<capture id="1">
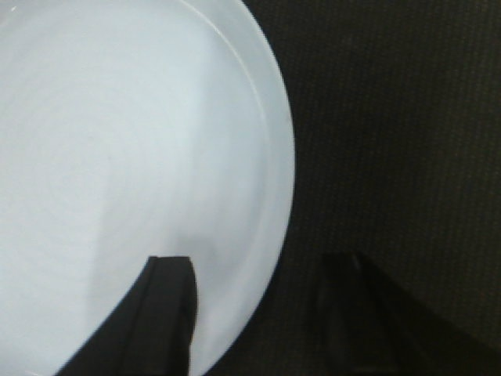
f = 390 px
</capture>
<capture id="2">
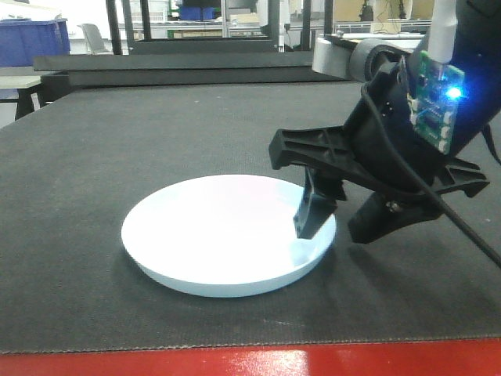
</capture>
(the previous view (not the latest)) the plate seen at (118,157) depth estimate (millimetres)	152
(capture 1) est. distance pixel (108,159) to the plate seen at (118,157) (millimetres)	5
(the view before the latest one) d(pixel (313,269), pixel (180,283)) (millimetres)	56
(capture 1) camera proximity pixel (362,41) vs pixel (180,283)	pixel (180,283)
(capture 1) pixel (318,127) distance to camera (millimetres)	139
